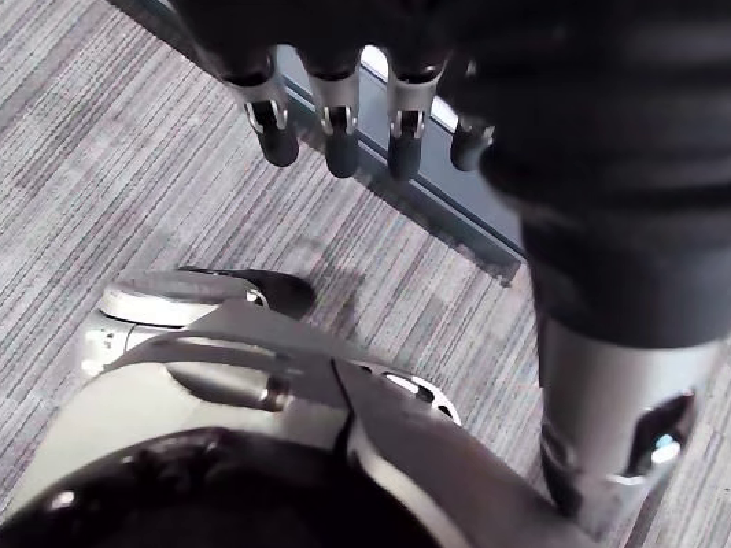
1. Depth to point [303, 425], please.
Approx. 11.0 centimeters.
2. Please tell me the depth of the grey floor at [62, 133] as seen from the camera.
Approx. 53.8 centimeters.
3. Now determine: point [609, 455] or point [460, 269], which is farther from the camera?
Point [460, 269].
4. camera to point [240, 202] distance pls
Approx. 56.7 centimeters.
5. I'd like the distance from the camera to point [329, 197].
Approx. 58.3 centimeters.
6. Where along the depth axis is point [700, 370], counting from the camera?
Approx. 7.0 centimeters.
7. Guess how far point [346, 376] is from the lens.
Approx. 13.7 centimeters.
